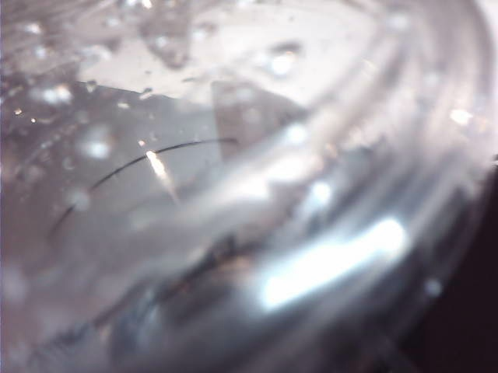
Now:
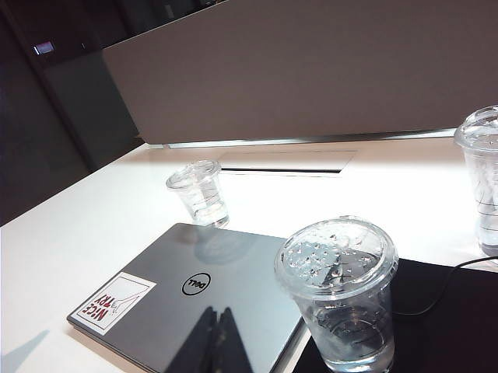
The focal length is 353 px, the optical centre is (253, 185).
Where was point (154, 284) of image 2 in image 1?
out of view
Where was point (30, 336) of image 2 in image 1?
out of view
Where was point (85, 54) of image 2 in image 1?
out of view
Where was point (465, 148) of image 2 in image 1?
out of view
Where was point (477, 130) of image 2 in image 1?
out of view
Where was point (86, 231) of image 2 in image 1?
out of view
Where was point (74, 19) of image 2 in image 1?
out of view
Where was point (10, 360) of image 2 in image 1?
out of view
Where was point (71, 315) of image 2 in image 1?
out of view
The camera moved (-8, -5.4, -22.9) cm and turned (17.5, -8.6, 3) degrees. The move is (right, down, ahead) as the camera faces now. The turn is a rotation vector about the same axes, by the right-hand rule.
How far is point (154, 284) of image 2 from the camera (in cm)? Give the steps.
Match in image 1: out of view, so can't triangulate
Estimated depth ≈ 50.2 cm
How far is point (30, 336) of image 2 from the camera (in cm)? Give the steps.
Match in image 1: out of view, so can't triangulate
Estimated depth ≈ 51.6 cm
